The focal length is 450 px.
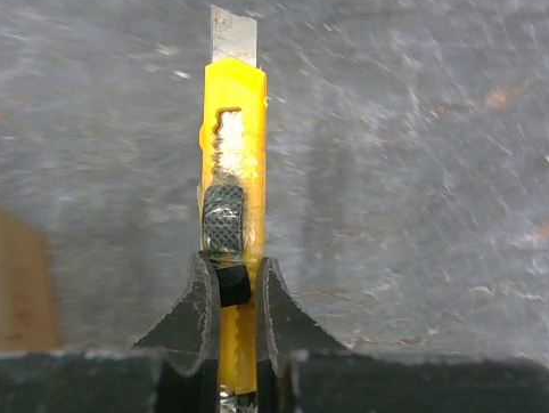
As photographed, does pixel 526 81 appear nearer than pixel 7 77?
No

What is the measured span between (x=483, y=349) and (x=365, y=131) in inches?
6.23

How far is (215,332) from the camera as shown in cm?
8.8

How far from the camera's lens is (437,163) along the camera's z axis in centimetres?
31.3

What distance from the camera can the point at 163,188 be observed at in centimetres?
29.4

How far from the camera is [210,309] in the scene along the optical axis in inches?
3.89

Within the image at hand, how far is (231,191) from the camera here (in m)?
0.148

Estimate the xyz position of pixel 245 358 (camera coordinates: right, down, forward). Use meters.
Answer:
(-0.009, 0.045, 0.131)

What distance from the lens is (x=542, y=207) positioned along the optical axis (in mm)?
308

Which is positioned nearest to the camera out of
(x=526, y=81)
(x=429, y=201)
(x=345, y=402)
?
(x=345, y=402)

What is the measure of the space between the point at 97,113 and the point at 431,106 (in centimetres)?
23.9

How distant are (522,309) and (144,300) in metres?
0.236

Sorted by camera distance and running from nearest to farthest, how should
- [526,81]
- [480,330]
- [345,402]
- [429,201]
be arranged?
[345,402]
[480,330]
[429,201]
[526,81]

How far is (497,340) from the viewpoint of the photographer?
0.278 metres

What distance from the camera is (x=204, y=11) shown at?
1.118ft

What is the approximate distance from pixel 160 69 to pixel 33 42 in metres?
0.100

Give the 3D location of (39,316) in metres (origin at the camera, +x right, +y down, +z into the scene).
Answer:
(-0.130, 0.061, 0.238)

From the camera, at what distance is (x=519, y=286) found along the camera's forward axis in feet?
0.950

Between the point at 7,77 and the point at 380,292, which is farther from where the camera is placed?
the point at 7,77

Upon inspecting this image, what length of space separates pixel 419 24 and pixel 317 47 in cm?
8.4

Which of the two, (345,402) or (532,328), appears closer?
(345,402)

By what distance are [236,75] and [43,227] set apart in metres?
0.197

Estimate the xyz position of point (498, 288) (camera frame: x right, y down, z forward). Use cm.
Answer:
(14.1, 5.2, 28.8)
